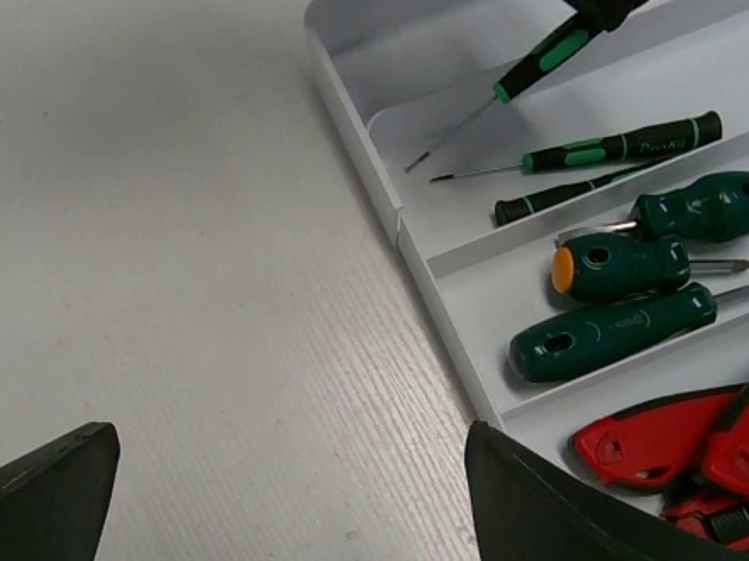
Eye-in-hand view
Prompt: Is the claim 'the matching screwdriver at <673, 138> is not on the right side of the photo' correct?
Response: no

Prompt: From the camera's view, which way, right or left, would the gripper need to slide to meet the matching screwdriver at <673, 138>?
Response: right

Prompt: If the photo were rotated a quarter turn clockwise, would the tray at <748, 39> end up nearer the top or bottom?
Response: bottom

